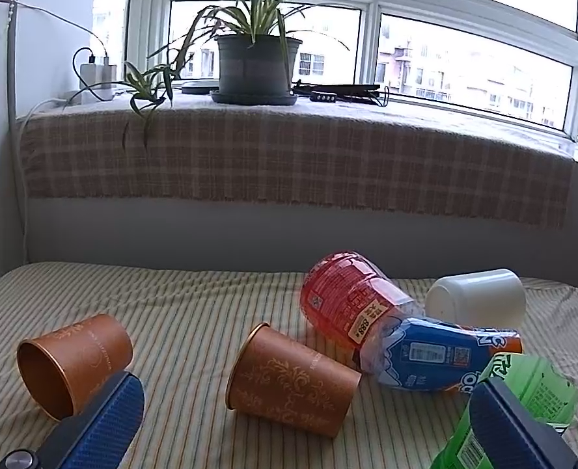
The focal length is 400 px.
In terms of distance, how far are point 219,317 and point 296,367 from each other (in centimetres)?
16.4

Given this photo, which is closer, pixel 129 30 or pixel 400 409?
pixel 400 409

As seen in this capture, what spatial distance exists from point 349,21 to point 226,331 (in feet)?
3.775

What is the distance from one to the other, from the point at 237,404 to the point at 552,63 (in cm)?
162.3

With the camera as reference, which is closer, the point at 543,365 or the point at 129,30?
the point at 543,365

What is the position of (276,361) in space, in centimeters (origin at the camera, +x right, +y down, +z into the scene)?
(-0.9, 8.6, 26.4)

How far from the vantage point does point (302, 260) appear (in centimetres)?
60.6

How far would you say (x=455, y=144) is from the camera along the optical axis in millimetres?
551

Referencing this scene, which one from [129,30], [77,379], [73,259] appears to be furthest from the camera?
[129,30]

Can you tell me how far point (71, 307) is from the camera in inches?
15.53

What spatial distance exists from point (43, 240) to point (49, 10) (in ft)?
1.336

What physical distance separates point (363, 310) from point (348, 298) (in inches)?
0.79

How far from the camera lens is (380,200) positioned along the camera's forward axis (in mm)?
579

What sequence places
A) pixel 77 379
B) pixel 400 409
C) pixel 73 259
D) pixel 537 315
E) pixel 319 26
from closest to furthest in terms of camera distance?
pixel 77 379, pixel 400 409, pixel 537 315, pixel 73 259, pixel 319 26

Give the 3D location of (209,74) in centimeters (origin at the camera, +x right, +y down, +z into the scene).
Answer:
(-25.1, -50.6, 117.8)

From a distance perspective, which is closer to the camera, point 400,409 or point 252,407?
point 252,407

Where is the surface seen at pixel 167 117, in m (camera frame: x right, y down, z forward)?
(-0.168, -0.164, 0.524)

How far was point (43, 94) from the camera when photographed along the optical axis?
1.887ft

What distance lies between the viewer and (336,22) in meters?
1.178

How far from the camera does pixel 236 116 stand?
1.739 ft

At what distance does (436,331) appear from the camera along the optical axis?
0.986ft

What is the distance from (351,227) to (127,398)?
51.7 centimetres

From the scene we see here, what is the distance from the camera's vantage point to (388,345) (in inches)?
11.77
